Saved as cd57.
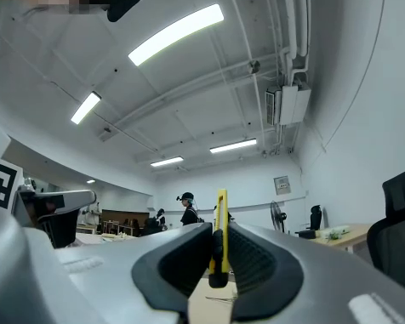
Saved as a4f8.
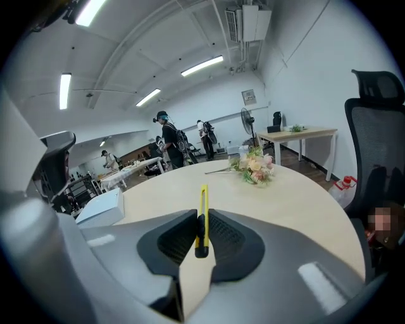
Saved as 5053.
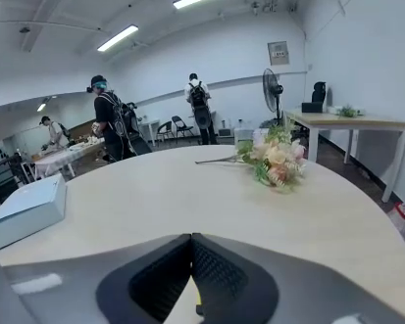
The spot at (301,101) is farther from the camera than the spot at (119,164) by 268 centimetres.
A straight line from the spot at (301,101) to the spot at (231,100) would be 188 centimetres long.
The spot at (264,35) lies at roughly 285 centimetres from the camera.
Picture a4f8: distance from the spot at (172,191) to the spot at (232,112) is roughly 406 centimetres
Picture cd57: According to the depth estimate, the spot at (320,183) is 217 centimetres from the camera.
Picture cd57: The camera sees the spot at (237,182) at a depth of 436 centimetres.
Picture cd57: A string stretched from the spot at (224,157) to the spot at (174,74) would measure 324 centimetres.
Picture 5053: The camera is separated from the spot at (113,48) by 330 centimetres.
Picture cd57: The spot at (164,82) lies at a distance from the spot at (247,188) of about 387 centimetres.
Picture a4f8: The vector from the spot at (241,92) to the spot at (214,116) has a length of 153 centimetres.
